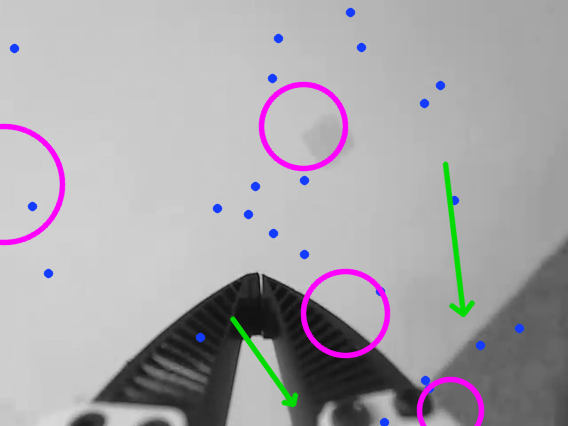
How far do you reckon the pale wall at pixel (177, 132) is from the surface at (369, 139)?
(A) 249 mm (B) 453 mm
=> A
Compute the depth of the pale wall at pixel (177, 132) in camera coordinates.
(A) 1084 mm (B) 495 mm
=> B
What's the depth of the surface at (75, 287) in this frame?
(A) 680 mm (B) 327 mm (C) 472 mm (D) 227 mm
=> C
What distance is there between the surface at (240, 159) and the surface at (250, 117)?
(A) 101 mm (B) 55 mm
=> B
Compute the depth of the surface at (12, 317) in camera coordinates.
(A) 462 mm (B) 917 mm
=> A
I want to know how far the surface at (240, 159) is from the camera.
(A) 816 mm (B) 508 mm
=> B
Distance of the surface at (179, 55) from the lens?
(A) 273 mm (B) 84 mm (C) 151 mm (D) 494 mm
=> D
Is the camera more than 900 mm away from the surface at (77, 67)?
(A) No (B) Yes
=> A
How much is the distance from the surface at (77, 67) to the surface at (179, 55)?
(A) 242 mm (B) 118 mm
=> B
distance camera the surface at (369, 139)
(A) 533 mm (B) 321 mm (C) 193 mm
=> A
